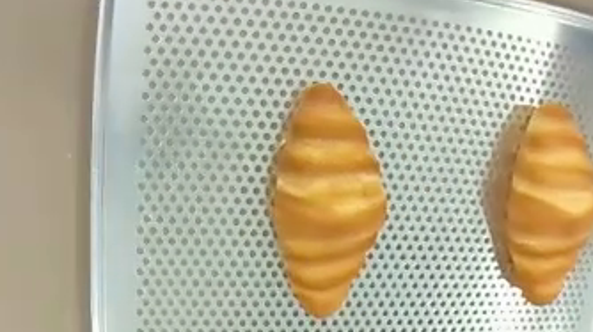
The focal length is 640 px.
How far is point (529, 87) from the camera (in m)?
0.43
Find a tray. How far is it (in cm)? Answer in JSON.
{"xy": [215, 38], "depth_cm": 37.4}
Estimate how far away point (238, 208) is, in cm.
40.9
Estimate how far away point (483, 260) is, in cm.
46.3
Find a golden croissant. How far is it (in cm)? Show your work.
Pixel: (329, 197)
Edge pixels: (329, 84), (329, 315)
Size in the image = 315 - 84 = 231 px
Physical size ≈ 14.5 cm
Depth = focal length * physical size / size in the image = 640 * 14.5 / 231 = 40.2 cm
